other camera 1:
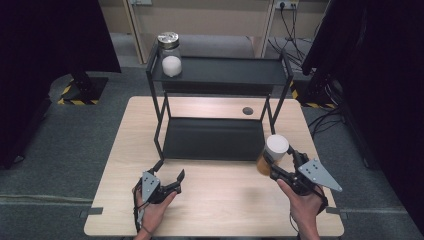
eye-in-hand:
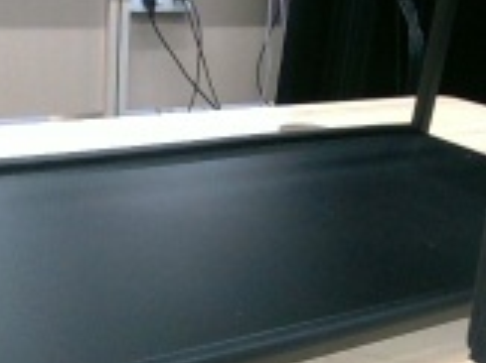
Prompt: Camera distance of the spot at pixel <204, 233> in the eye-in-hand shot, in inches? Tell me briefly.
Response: Roughly 10.3 in from the viewpoint.

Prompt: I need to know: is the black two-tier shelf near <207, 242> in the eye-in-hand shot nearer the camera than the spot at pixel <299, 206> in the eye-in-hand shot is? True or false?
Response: True.

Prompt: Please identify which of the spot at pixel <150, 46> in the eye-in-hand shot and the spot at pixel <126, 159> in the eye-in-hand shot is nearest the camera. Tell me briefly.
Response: Going with the spot at pixel <126, 159> in the eye-in-hand shot.

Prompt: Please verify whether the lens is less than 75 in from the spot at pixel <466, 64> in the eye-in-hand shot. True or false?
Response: True.

